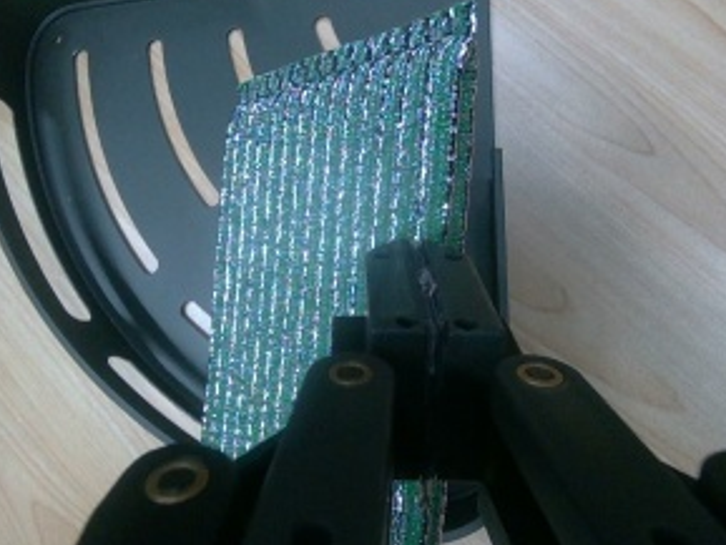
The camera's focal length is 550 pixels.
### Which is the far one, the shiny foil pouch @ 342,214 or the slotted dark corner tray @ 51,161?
The slotted dark corner tray, by depth.

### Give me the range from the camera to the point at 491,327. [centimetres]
Its depth is about 8 cm.

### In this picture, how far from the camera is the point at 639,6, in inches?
Somewhere near 8 in.

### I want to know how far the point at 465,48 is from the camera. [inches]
Estimated at 5 in.

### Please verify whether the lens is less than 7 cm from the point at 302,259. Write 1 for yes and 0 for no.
0

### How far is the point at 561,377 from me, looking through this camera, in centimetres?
Estimated at 7 cm.

